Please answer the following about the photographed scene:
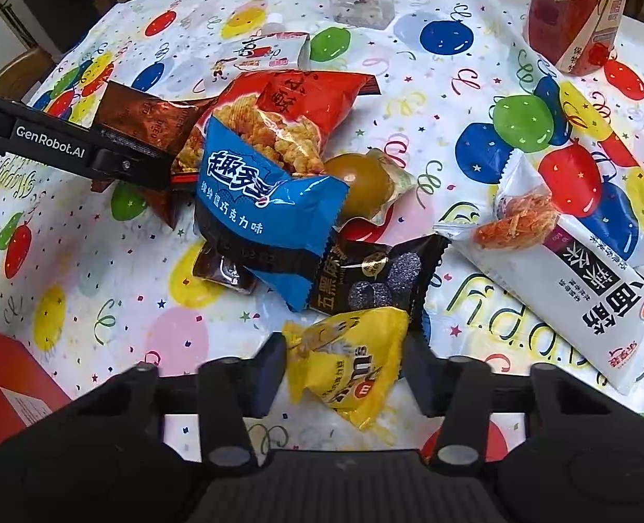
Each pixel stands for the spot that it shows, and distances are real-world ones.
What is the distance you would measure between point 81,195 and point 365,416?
274mm

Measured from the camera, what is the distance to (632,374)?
14.5 cm

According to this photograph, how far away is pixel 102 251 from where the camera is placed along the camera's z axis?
247mm

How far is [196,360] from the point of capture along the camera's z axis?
0.204 m

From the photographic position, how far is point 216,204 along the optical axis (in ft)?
0.555

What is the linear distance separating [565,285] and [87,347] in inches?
10.99

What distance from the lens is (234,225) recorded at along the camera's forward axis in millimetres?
165

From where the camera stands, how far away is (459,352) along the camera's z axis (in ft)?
0.582

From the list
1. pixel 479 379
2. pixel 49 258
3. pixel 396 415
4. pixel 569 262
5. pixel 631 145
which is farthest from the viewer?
pixel 49 258

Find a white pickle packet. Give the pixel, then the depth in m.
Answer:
(571, 271), 0.146 m

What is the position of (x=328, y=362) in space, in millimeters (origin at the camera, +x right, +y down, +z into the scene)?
(3, 42, 157)

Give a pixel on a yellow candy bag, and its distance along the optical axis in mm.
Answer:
(349, 365), 157 mm

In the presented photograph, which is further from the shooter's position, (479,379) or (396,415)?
(396,415)

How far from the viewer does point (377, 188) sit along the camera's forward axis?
0.195 m

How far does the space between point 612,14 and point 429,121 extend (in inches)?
6.41

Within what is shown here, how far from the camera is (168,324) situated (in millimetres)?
215

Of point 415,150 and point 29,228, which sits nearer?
point 415,150

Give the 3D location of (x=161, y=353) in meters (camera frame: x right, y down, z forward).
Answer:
(-0.094, 0.054, 0.209)

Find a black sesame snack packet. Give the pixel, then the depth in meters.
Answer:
[379,279], 0.168 meters

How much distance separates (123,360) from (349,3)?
31.2 cm
